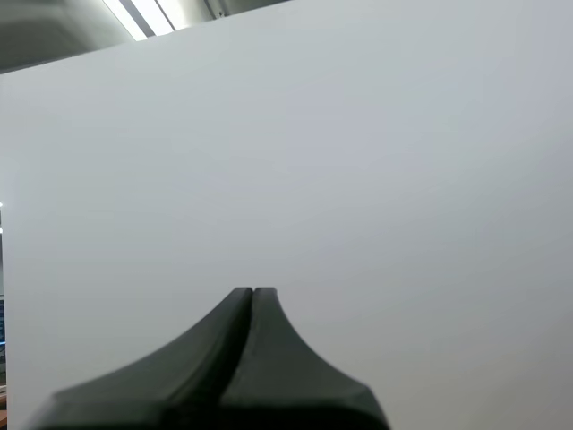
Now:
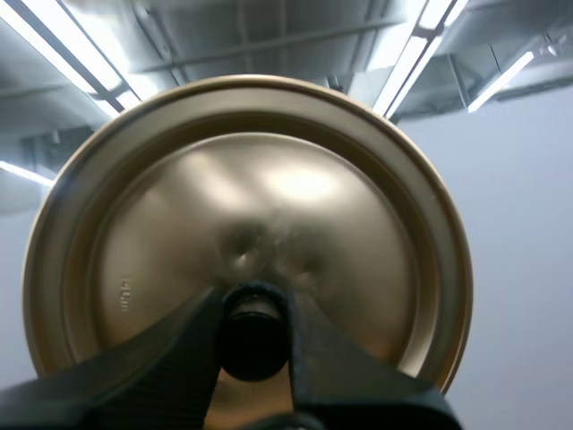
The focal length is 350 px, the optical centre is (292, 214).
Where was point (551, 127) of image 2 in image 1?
out of view
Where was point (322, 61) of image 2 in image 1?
hidden
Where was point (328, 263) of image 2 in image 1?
out of view
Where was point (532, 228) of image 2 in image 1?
[537, 48]
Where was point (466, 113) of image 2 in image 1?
out of view
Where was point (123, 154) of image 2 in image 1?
out of view
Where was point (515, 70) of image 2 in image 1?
out of view
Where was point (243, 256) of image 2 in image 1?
out of view
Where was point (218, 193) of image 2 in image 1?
out of view
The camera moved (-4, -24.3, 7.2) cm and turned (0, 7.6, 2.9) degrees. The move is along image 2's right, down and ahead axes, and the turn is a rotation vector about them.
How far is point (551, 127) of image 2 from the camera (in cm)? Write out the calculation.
In image 1: out of view, so can't triangulate
Depth ≈ 44.6 cm
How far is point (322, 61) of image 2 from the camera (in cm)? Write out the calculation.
In image 1: hidden, so can't triangulate
Depth ≈ 245.7 cm
